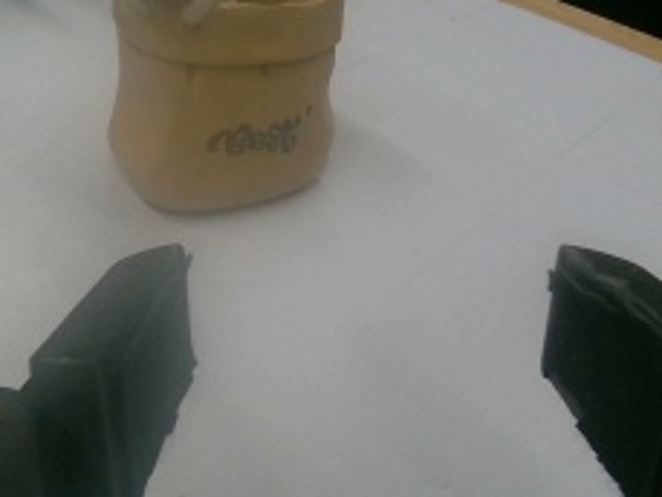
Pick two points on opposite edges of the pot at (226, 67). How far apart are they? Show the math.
Real size ≈ 7.1 cm
Edge pixels: (119, 69), (331, 69)
Apparent size = 331 - 119 = 212 px
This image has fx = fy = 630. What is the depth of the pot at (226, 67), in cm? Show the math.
Depth = focal length * real size / apparent size = 630 * 7.1 / 212 = 21.1 cm
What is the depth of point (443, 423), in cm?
18.1
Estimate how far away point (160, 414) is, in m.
0.09
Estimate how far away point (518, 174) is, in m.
0.28
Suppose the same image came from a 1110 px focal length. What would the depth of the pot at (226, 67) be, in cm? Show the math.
Depth = focal length * real size / apparent size = 1110 * 7.1 / 212 = 37.2 cm
